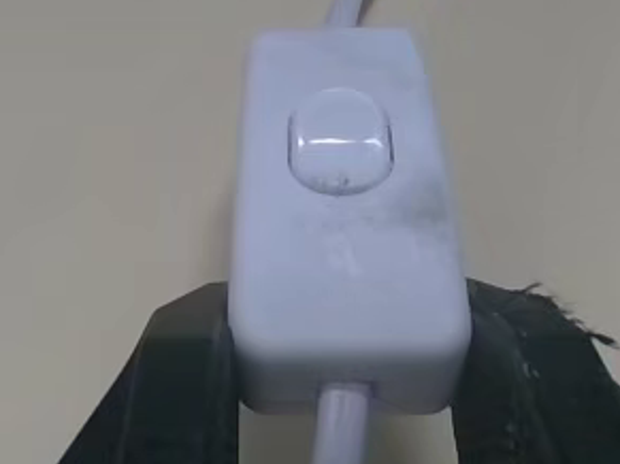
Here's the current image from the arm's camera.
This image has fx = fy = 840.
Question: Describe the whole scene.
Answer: A white plastic box with a rounded button-like piece on its front sits between two dark gripper fingers. White cord comes out of its top and bottom ends, and the background is a plain beige surface. The right finger has some frayed, dark material along its edge.

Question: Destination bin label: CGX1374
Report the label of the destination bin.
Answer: The destination bin is labeled CGX1374.

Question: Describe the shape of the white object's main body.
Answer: It is a rectangular box with rounded corners.

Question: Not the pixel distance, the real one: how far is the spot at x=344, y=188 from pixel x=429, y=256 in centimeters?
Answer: 1.3

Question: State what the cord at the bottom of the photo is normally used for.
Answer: A cord like this is normally used to carry electricity to or from a device.

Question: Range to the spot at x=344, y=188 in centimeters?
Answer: 9.1

